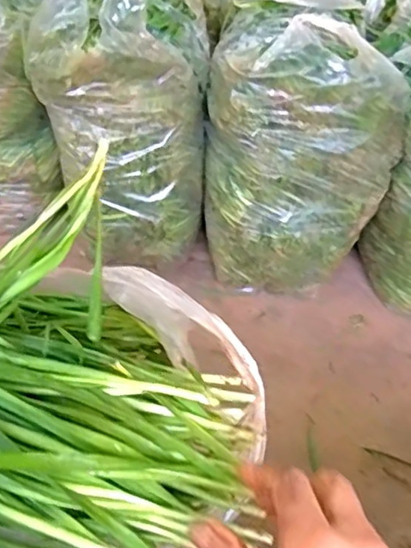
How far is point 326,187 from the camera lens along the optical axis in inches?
45.20

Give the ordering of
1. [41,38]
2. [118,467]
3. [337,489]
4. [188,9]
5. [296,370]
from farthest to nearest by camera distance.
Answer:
1. [188,9]
2. [296,370]
3. [41,38]
4. [118,467]
5. [337,489]

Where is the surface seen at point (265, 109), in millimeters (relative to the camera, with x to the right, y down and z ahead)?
(103, -287, 1067)

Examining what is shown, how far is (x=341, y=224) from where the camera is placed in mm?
1189

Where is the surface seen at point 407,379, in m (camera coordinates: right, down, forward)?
(0.377, 0.199, 1.139)

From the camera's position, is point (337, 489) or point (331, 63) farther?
point (331, 63)

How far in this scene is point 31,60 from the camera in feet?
3.435

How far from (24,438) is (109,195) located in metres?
0.865

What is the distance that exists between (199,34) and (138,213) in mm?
413

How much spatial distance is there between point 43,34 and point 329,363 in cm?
79.1

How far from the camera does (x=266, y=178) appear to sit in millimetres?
1116

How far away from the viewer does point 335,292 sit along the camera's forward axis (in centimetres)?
134.7

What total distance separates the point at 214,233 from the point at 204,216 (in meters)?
0.091

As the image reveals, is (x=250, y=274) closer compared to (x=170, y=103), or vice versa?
(x=170, y=103)

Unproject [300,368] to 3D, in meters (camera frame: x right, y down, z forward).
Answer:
(0.179, 0.182, 1.138)

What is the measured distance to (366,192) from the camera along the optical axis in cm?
117.3

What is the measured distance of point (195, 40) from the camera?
1239 mm

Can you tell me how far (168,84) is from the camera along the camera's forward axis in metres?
1.099

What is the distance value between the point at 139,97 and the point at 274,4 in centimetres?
42.1

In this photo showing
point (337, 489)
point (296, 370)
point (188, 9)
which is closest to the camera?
point (337, 489)

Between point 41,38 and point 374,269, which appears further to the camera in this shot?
point 374,269

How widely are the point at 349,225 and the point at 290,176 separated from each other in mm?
171

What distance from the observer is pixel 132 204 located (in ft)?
3.838
